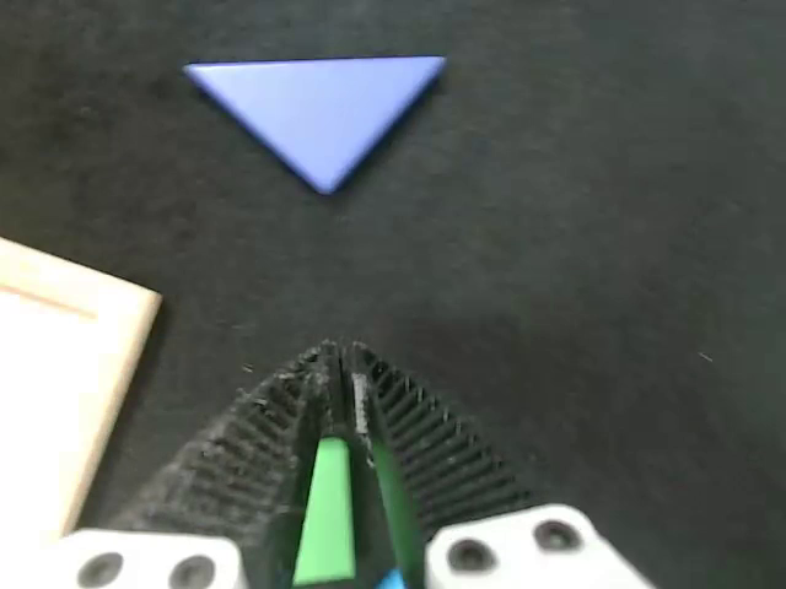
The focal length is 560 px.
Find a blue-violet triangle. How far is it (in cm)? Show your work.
Location: (322, 103)
Edges: (314, 60), (318, 192)
Apparent size = √((318 − 314)² + (192 − 60)²) = 132 px
Actual size ≈ 3.4 cm
Depth = focal length × actual size / apparent size = 560 × 3.4 / 132 = 14.4 cm
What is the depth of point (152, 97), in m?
0.150
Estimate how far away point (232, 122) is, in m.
0.153
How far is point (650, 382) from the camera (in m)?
0.168
